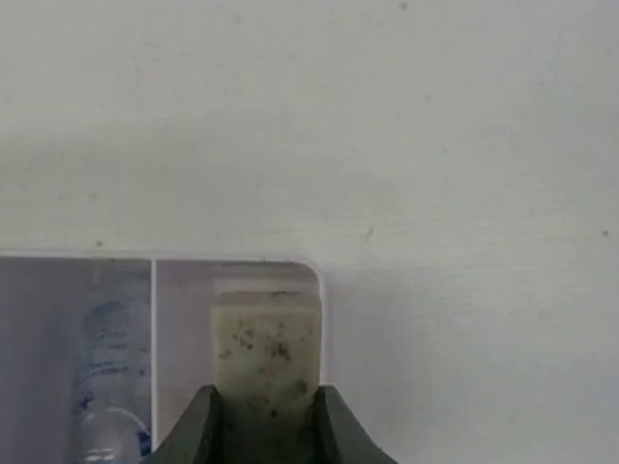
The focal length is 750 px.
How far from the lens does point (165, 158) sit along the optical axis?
30.5cm

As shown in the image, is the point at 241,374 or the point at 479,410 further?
the point at 479,410

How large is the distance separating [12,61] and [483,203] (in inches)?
7.95

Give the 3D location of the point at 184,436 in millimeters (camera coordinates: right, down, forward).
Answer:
(-19, 32, 112)

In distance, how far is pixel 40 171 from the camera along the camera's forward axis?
0.307 meters

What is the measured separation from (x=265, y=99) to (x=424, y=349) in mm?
118

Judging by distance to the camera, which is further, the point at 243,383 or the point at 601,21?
the point at 601,21

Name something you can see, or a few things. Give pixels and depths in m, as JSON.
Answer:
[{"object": "white organiser box", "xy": [36, 258], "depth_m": 0.200}]

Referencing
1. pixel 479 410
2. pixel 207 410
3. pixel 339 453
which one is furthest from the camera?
pixel 479 410

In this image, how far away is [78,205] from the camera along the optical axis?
0.305m

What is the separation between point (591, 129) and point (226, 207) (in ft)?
0.480

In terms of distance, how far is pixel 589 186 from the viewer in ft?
0.970

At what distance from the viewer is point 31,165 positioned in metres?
0.307

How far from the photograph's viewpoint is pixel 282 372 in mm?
140

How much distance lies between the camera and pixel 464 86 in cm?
30.1

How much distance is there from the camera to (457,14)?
0.997ft

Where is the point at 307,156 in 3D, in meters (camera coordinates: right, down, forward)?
(-0.001, -0.030, 0.302)

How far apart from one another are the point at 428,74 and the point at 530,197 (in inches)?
2.48
